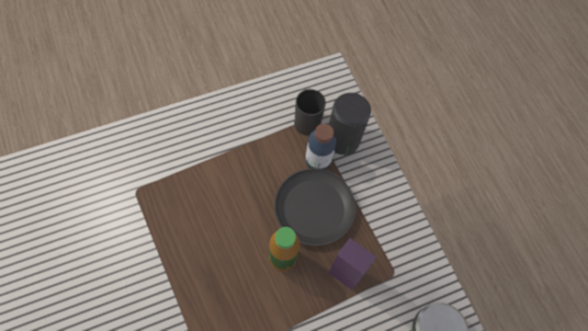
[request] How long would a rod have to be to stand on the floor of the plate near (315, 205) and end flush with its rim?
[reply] approx. 15 millimetres
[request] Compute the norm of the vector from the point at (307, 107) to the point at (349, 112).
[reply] approx. 136 millimetres
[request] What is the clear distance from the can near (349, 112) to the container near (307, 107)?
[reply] approx. 14 millimetres
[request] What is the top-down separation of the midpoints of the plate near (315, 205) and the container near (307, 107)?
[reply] approx. 173 millimetres
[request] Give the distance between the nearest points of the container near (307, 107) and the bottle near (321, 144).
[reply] approx. 28 millimetres
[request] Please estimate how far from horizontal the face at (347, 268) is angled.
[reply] approx. 89°
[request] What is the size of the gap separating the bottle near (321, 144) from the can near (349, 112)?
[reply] approx. 7 millimetres
